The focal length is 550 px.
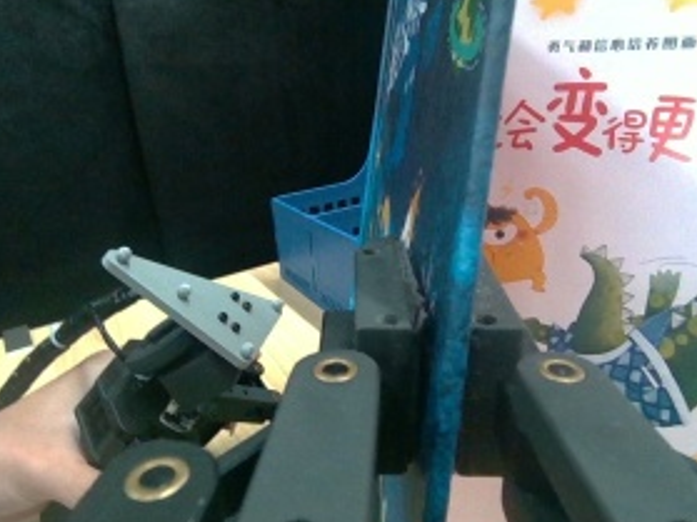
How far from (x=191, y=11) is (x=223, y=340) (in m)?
1.158

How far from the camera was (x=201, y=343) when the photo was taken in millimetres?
234

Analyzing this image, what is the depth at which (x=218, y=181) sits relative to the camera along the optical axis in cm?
131.3

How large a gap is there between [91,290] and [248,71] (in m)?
0.618

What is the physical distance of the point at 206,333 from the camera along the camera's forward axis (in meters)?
0.224

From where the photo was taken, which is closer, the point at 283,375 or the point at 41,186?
the point at 283,375

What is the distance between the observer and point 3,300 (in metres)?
1.154

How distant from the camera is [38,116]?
109.4 cm

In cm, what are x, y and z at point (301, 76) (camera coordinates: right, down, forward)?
(-11.5, -45.3, 132.7)

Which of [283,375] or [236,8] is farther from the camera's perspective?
[236,8]

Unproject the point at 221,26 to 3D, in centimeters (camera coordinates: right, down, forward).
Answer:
(-28.5, -52.9, 122.0)

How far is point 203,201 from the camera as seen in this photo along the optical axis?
1.311 meters

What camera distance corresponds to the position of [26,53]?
106.0 centimetres

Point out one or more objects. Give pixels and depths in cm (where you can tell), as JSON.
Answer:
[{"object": "blue book", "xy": [440, 113]}, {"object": "rack", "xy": [323, 241], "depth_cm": 48.7}]

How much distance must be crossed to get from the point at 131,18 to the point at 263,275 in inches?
32.59

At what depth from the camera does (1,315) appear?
3.815ft

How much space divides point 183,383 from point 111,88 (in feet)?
3.582

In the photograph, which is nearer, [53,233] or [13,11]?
[13,11]
